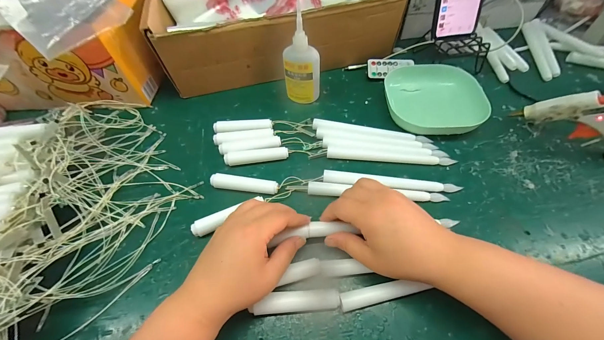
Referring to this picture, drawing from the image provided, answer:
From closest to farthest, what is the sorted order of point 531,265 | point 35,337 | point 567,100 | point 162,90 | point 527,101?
point 531,265 < point 35,337 < point 567,100 < point 527,101 < point 162,90

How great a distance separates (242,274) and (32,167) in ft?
1.072

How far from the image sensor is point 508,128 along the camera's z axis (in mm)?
385

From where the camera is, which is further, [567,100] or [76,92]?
[76,92]

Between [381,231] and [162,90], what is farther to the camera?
[162,90]

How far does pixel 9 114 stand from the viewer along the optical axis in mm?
482

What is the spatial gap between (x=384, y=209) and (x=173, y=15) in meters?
0.511

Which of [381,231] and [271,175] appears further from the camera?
[271,175]

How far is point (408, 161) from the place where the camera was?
1.159 ft

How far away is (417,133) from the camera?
1.244 ft

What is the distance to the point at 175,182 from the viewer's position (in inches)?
14.09

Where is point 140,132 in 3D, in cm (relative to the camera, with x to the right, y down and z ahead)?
(-26.2, -6.1, 41.2)

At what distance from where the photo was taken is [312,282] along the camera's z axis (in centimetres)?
27.1

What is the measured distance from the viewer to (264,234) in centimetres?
23.3

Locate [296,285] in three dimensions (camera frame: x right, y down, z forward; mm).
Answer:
(-6, 122, 268)

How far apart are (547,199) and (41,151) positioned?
65.5 centimetres

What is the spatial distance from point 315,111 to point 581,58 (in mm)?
484

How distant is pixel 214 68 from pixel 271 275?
1.146 ft

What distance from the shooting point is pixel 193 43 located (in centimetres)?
37.9

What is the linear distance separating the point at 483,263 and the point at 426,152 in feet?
0.580

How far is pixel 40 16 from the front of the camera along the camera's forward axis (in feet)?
1.035

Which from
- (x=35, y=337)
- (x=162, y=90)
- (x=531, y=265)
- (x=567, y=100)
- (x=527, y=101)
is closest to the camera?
(x=531, y=265)

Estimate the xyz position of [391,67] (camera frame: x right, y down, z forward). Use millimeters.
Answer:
(162, -186, 460)
